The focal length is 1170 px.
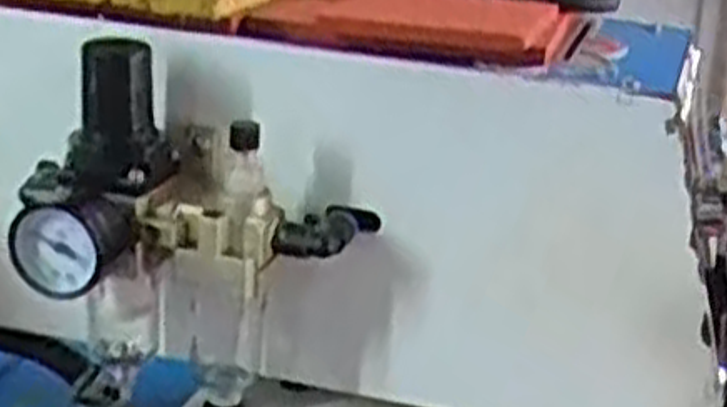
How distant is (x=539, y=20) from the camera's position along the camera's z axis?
1.745ft

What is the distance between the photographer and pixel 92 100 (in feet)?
1.614

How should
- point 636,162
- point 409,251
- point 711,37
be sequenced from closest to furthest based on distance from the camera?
point 636,162
point 409,251
point 711,37

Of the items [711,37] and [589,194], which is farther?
[711,37]

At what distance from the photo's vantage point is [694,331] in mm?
486

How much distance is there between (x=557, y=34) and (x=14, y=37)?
242mm

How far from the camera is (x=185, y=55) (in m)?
0.515

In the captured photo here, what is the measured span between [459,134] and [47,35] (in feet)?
0.623

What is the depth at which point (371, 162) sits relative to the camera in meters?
0.507

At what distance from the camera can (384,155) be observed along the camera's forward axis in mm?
505

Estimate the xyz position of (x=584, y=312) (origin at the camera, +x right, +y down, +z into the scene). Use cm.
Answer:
(9.5, 4.7, 49.8)

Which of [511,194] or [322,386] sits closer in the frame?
[511,194]

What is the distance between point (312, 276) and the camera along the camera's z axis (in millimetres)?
537

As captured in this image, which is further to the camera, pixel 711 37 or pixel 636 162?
pixel 711 37

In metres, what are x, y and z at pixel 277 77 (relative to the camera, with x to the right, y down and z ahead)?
(-0.037, -0.054, 0.505)

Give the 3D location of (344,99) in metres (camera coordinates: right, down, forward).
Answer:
(-0.008, -0.044, 0.499)

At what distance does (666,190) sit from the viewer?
471 millimetres

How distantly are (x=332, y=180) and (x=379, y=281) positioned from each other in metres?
0.050

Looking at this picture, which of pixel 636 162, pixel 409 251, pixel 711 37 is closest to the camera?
pixel 636 162

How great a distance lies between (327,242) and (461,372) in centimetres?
9.5

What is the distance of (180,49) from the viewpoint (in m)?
0.515

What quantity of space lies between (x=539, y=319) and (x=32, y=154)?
9.79 inches

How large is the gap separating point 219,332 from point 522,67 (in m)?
0.183
